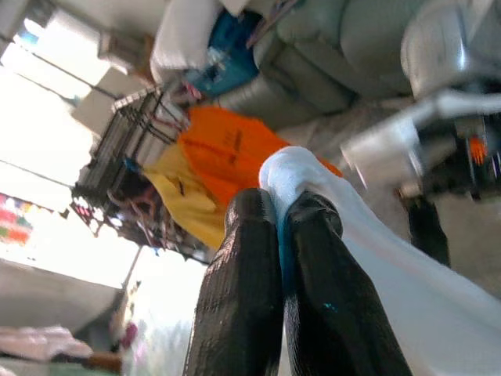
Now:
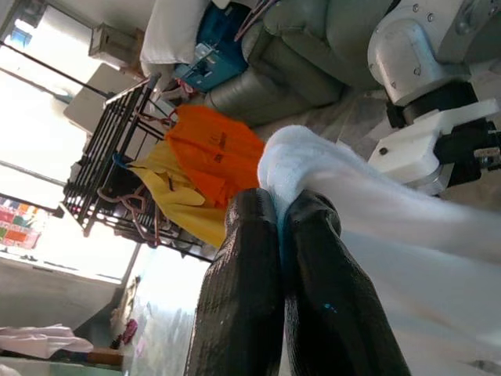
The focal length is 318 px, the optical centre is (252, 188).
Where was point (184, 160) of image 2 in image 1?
[196, 164]
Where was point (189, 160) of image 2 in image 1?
[200, 165]
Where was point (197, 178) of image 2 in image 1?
[209, 183]
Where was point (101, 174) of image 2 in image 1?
[112, 178]
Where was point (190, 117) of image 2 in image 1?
[202, 122]
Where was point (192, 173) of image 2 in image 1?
[204, 178]
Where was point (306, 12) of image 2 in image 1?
[320, 21]
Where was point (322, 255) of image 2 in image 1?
on the gripper
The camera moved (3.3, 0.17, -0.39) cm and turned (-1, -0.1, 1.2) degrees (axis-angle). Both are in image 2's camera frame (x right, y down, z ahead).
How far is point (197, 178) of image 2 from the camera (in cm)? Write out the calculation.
Same point in image 1: (209, 183)
Lens distortion: small
Without the rotation = (209, 183) rotated by (1, 0.1, -1.2) degrees = (209, 178)
Shift in x = 209 - 197 = 12 px
Pixels from centre = 209 - 252 = -43 px
Depth = (focal length * move right - pixels from centre * move ahead) / shift = (318 * 3.3 - (-43) * (-0.39)) / 12 = (1049.4 - 16.77) / 12 = 1032.63 / 12 = 86.1 cm
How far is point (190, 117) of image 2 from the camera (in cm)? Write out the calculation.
Same point in image 1: (202, 122)
Lens distortion: small
Without the rotation = (202, 122) rotated by (1, 0.1, -1.2) degrees = (201, 117)
Shift in x = 201 - 190 = 11 px
Pixels from centre = 201 - 252 = -51 px
Depth = (focal length * move right - pixels from centre * move ahead) / shift = (318 * 3.3 - (-51) * (-0.39)) / 11 = (1049.4 - 19.89) / 11 = 1029.51 / 11 = 93.6 cm
